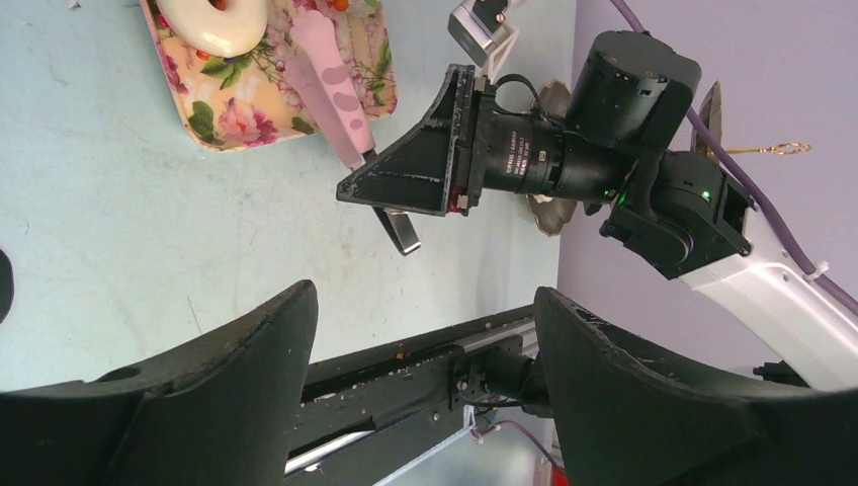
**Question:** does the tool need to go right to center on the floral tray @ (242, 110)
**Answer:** No.

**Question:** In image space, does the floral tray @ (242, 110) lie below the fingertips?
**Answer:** No.

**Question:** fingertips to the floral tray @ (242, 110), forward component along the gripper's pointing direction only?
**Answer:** 8.0in.

